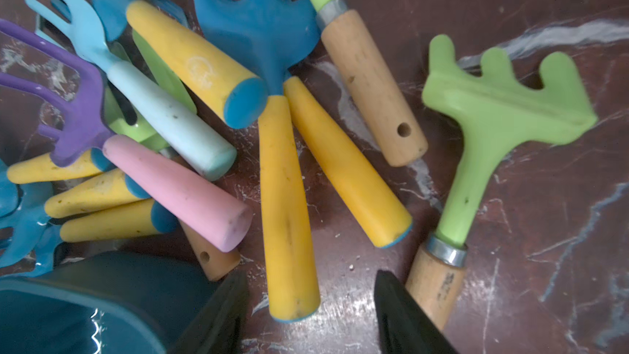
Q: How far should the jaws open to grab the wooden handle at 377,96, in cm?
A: 2.3 cm
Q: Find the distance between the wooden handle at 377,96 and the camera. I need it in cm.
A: 12.8 cm
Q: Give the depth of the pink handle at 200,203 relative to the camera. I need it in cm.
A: 13.5 cm
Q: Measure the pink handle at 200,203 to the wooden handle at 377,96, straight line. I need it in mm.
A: 110 mm
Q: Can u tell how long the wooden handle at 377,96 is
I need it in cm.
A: 7.9 cm
